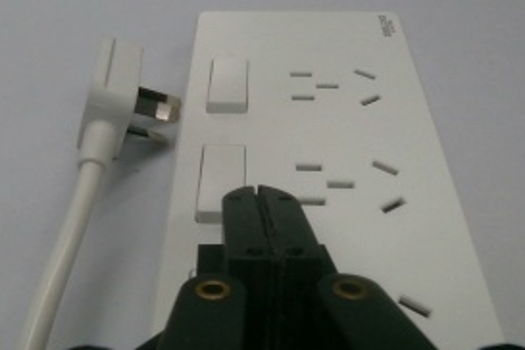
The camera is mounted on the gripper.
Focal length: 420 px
Jaw opening for the switch at pixel 227,100? 1.3 cm.
How far does the power strip at pixel 308,120 lie from the point of view of this shot? 14.1 cm.
